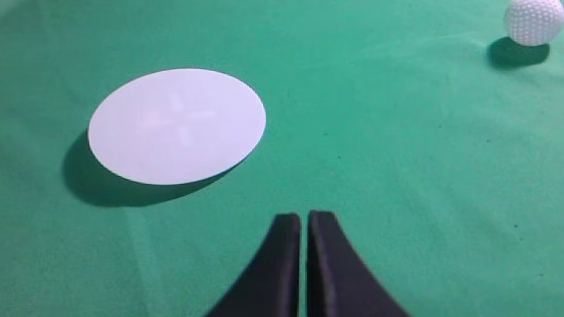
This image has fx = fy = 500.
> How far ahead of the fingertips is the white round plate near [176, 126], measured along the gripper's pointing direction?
22.0 cm
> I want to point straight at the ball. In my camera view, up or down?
up
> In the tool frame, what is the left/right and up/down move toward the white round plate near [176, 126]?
left 8.8 cm / down 5.6 cm
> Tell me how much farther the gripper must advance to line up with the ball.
26.0 cm
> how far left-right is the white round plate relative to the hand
left 8.8 cm
